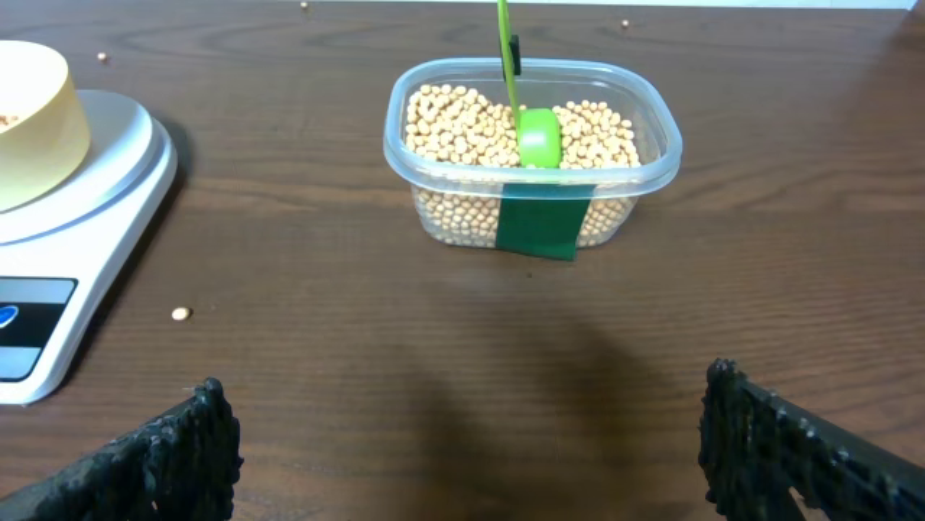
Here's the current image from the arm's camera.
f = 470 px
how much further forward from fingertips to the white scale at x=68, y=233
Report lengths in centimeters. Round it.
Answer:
17cm.
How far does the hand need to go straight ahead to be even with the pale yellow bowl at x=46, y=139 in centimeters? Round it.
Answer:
17cm.
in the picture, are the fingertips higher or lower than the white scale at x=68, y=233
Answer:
Lower.
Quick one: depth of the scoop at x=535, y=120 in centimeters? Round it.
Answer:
28cm.
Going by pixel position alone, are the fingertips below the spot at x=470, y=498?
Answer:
No.
